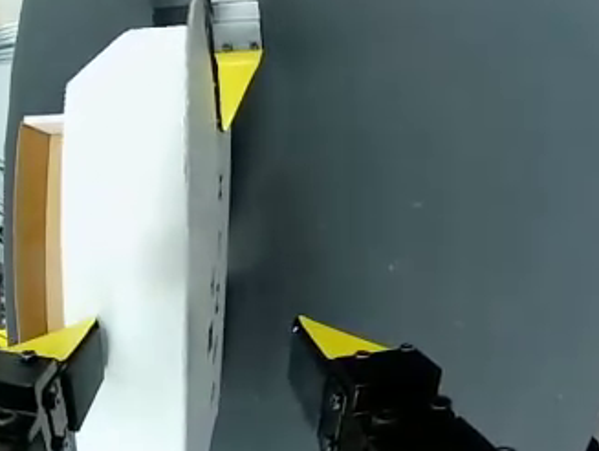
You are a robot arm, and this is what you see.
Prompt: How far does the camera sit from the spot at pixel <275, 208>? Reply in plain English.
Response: Measured from the camera, the spot at pixel <275, 208> is 0.28 m away.

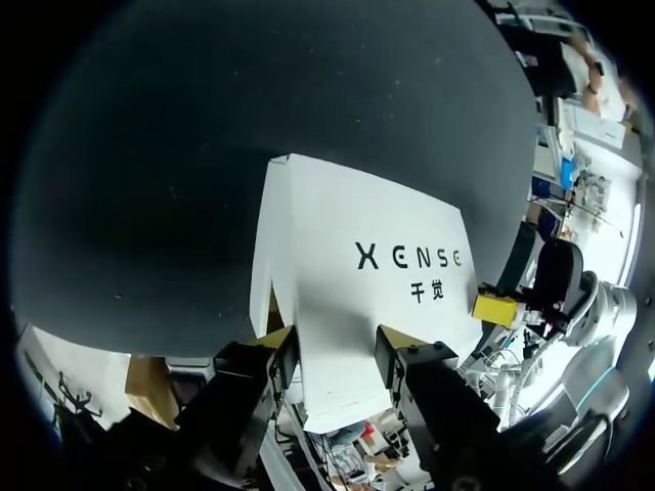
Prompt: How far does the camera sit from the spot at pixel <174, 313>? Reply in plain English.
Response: Measured from the camera, the spot at pixel <174, 313> is 0.15 m away.

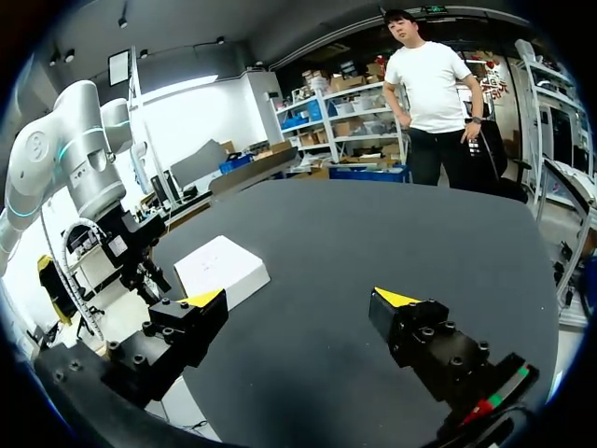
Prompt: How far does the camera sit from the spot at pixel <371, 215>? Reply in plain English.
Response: Measured from the camera, the spot at pixel <371, 215> is 0.43 m away.

